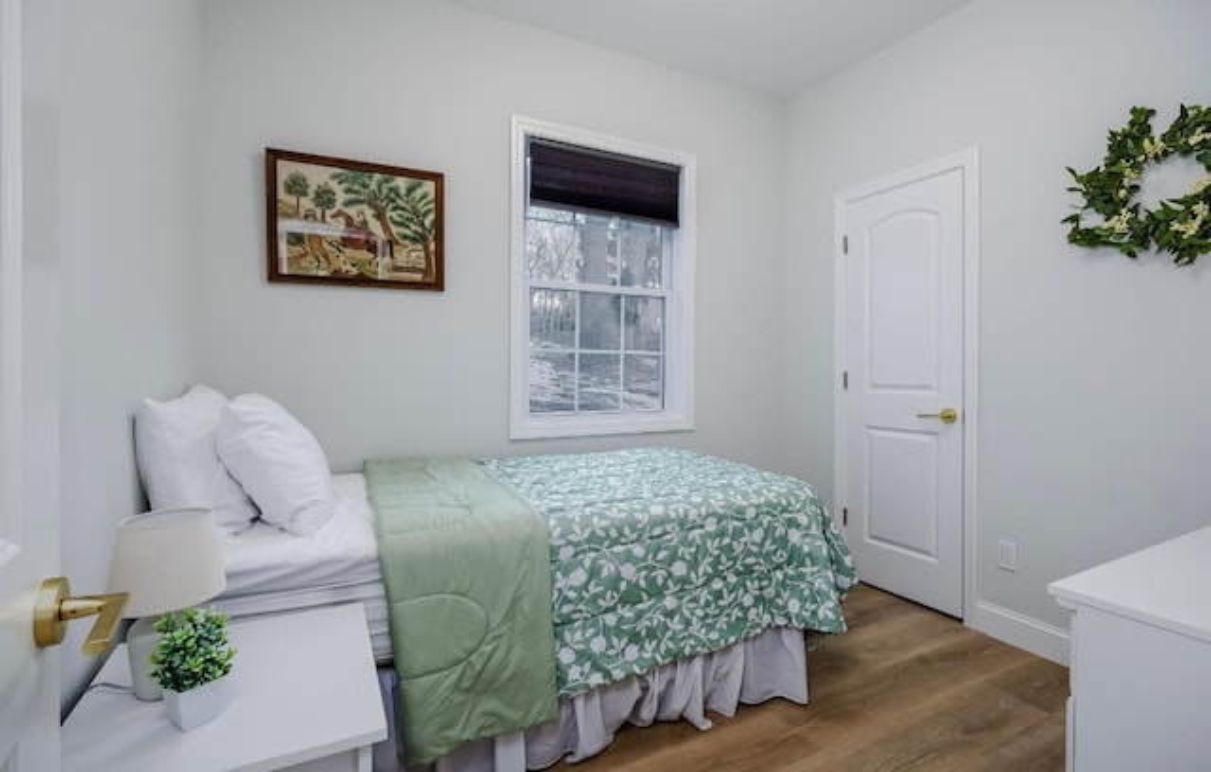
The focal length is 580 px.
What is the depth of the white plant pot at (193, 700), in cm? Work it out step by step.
Opposite edges: (165, 708), (230, 691)
Real size ≈ 11.6 cm
Size in the image = sqrt((230 - 165)^2 + (708 - 691)^2) = 67 px
Distance = focal length * real size / size in the image = 580 * 11.6 / 67 = 100.4 cm
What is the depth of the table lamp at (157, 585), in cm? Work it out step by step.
Opposite edges: (148, 511), (159, 699)
Real size ≈ 32.1 cm
Size in the image = sqrt((159 - 148)^2 + (699 - 511)^2) = 188 px
Distance = focal length * real size / size in the image = 580 * 32.1 / 188 = 99.0 cm
